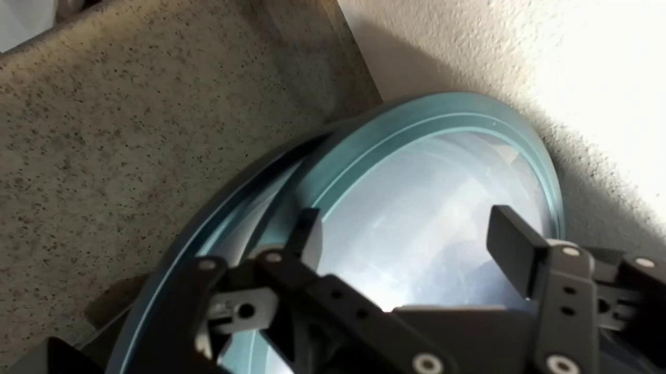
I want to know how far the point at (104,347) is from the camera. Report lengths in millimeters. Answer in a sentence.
Relative to the camera, the point at (104,347) sits at a depth of 330 millimeters.

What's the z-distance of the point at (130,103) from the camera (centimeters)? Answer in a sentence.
The range from the camera to the point at (130,103) is 36.0 centimeters.

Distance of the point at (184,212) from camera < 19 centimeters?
No

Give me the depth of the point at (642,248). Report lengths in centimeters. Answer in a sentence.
The camera sees the point at (642,248) at a depth of 30.4 centimeters.

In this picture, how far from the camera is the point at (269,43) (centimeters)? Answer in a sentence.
The point at (269,43) appears at a camera distance of 43.5 centimeters.

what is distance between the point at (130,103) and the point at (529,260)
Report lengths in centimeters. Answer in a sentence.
The straight-line distance between the point at (130,103) and the point at (529,260) is 36.0 centimeters.

